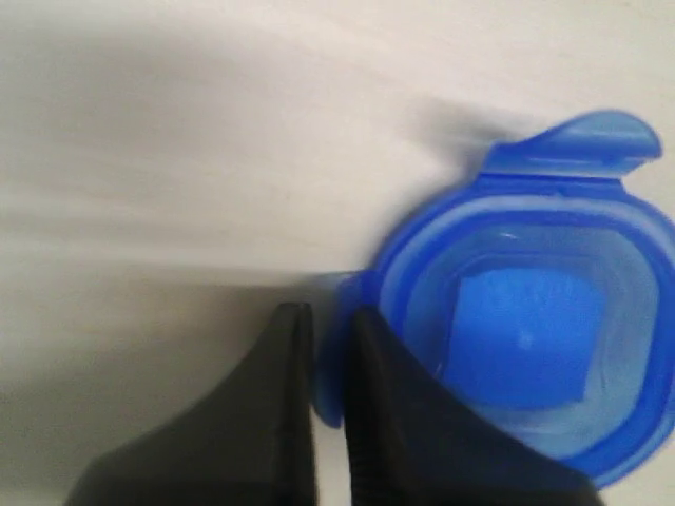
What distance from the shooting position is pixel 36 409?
114 mm

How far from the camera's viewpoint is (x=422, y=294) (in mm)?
131

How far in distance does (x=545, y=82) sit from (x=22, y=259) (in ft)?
0.41

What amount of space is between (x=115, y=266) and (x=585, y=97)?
0.12 m

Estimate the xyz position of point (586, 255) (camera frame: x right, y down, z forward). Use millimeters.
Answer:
(67, 7, 139)

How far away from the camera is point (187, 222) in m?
0.11

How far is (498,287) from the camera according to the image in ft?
0.44

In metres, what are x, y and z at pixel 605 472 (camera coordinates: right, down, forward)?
(0.079, 0.071, 0.153)

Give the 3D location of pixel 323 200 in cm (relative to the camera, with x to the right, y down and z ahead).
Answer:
(-0.3, -0.7, 12.2)

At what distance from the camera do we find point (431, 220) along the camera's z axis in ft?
0.42

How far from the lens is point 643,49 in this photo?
13.8 centimetres

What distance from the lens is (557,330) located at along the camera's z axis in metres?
0.14

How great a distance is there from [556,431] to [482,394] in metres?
0.03

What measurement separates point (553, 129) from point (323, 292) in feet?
0.23

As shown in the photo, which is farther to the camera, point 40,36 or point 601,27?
point 601,27

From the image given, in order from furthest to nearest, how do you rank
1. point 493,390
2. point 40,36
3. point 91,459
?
point 493,390 > point 91,459 > point 40,36

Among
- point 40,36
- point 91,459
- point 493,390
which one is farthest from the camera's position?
point 493,390

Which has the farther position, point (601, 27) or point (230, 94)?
point (601, 27)

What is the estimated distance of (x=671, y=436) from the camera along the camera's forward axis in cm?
17.7

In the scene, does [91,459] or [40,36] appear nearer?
[40,36]

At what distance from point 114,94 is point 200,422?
0.07 m

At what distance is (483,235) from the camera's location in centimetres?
13.1

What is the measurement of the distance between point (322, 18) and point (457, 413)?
8.4 cm
